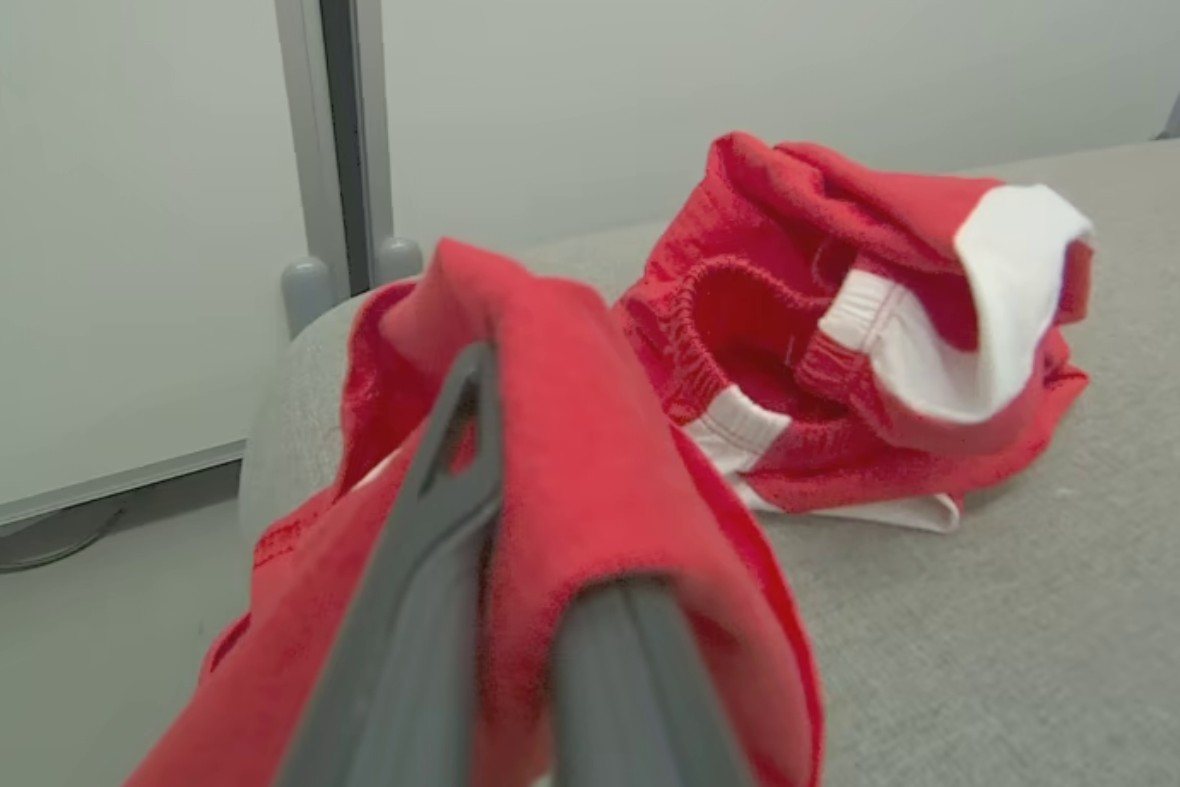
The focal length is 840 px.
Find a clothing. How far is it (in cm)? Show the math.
Pixel: (849, 301)
Edge pixels: (820, 512), (882, 174)
Apparent size = √((882 - 820)² + (512 - 174)²) = 344 px
True size ≈ 10.0 cm
Distance from the camera = focal length · true size / apparent size = 840 · 10.0 / 344 = 24.4 cm
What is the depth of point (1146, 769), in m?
0.19
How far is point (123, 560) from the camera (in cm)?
72.5
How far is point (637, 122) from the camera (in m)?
0.75
